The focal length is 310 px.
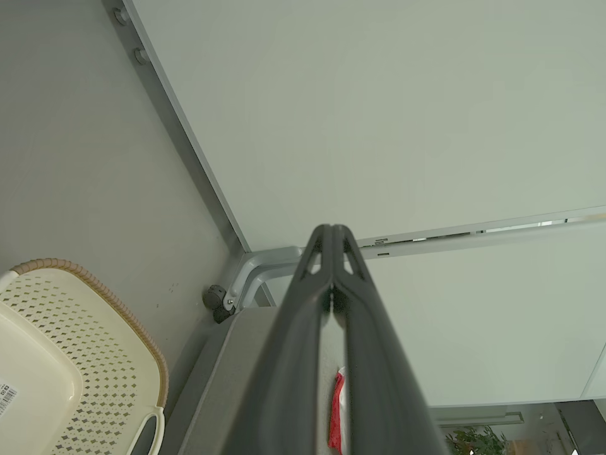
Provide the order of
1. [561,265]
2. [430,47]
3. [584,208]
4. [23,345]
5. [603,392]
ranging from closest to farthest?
[23,345] < [430,47] < [584,208] < [561,265] < [603,392]

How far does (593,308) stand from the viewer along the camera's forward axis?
0.90 metres

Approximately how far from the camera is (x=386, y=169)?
0.74 meters

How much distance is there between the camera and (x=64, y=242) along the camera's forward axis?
520 mm

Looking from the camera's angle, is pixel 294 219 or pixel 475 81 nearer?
pixel 475 81

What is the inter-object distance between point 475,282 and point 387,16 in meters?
0.76

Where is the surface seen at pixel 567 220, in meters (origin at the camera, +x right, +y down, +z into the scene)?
(0.694, -0.018, 0.754)

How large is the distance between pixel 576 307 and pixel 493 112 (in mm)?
737

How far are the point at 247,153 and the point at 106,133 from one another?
291mm

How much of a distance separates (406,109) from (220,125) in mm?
428

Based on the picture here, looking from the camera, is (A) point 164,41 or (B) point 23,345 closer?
(B) point 23,345

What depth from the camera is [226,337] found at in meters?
0.75

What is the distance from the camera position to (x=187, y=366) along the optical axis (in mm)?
749

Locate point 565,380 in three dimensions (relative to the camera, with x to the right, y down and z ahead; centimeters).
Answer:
(103.6, 60.8, 113.3)

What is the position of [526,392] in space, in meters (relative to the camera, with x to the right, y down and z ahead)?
(0.920, 0.680, 1.204)

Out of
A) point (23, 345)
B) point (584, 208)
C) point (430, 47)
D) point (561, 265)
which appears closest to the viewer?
point (23, 345)

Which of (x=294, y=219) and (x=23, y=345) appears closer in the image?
(x=23, y=345)

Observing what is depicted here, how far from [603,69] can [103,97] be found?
3.292 feet

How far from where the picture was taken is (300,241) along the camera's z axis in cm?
90.5

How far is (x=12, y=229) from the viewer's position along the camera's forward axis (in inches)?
17.68

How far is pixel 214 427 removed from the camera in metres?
0.57

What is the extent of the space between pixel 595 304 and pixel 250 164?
1.14 m

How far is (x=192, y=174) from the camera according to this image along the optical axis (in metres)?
0.87
